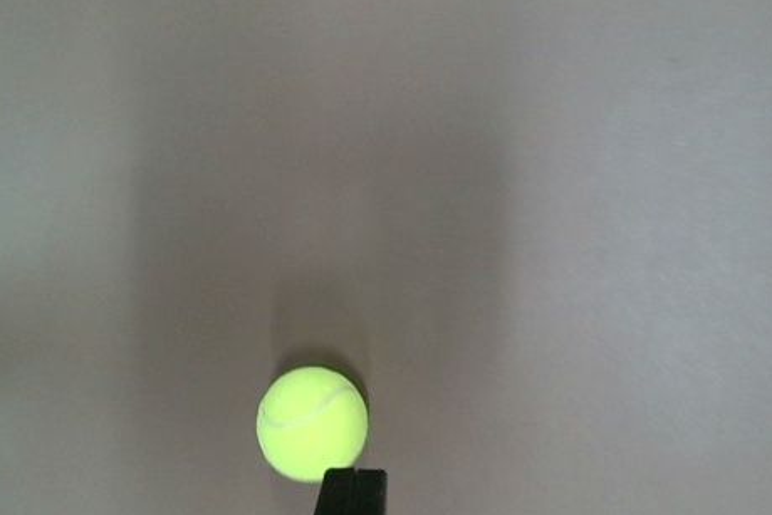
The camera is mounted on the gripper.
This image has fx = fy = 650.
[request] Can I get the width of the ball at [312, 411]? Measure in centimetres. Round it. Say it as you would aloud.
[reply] six centimetres
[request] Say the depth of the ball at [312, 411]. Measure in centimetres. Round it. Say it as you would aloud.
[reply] thirty-three centimetres
